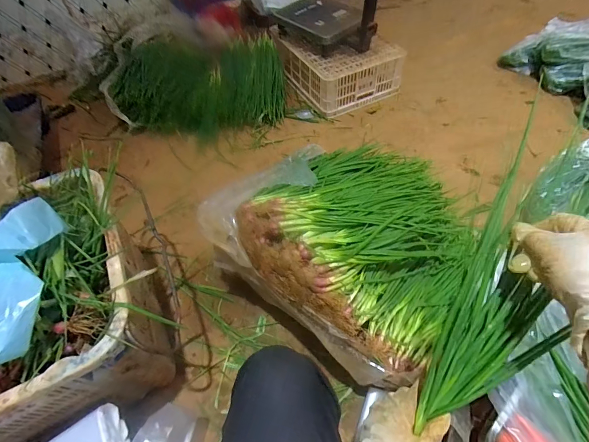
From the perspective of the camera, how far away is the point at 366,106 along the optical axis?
1380mm

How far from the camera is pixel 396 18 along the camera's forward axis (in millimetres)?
1791

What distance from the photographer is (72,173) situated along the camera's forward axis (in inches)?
27.92

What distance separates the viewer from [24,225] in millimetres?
519

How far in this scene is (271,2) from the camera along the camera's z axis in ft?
5.413

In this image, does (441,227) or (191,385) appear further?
(191,385)

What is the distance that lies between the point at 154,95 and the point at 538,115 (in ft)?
5.080

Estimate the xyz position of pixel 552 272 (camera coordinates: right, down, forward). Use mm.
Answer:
(217, 44, 269)

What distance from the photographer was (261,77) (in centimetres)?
131.4

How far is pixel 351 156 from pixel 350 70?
57.0 cm

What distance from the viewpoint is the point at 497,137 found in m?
1.210

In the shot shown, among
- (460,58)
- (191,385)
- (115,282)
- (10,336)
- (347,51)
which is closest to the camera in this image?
(10,336)

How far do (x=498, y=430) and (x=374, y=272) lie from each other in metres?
0.304

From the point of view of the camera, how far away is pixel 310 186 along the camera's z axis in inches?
28.65

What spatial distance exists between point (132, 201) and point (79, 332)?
545mm

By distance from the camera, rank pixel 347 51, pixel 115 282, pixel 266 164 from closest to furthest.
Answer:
pixel 115 282
pixel 266 164
pixel 347 51

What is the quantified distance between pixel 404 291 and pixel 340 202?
223 mm

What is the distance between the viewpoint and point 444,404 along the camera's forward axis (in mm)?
349

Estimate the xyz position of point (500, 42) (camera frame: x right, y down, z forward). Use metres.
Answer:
(1.011, -0.876, 1.572)

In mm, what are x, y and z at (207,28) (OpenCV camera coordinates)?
(-403, -886, 1475)

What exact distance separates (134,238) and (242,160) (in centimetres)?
46.9

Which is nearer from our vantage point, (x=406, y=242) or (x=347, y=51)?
(x=406, y=242)
